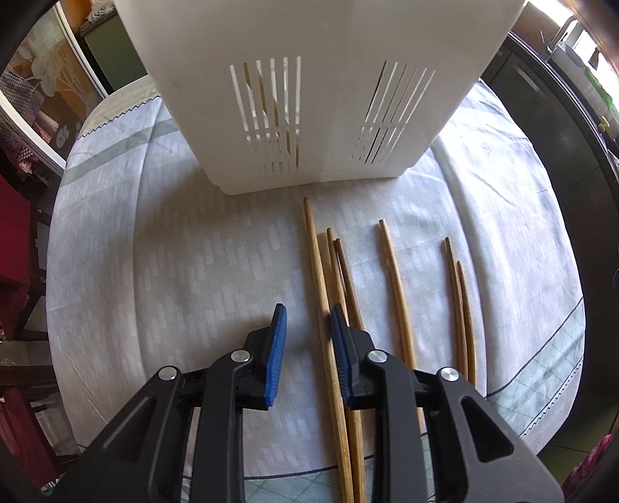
distance camera to the surface at [398, 72]	2.6 inches
closer: the surface at [265, 124] or the cloth-covered tabletop at [174, 271]	the surface at [265, 124]
the surface at [309, 440] depth value	4.4 inches
the surface at [358, 204] distance to camera	5.9 inches
viewer distance to the surface at [339, 194]	6.0 inches
depth reading for the surface at [336, 171]	5.5 inches
the surface at [364, 294] depth estimate	5.4 inches
